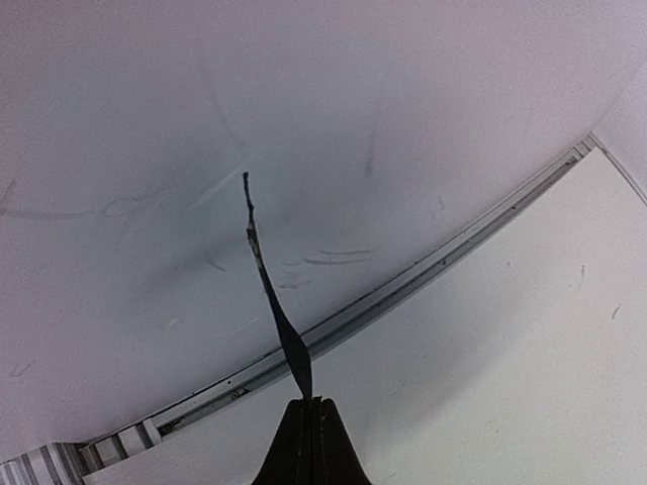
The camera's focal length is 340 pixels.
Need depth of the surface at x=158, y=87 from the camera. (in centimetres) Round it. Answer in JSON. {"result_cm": 8}
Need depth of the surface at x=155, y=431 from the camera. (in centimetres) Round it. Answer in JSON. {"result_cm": 23}
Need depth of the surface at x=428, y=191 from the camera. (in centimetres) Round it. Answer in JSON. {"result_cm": 21}
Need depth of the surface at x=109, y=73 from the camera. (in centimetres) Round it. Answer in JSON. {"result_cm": 7}
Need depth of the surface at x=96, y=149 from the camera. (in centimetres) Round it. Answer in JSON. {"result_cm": 8}
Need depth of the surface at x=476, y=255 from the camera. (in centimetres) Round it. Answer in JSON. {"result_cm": 29}
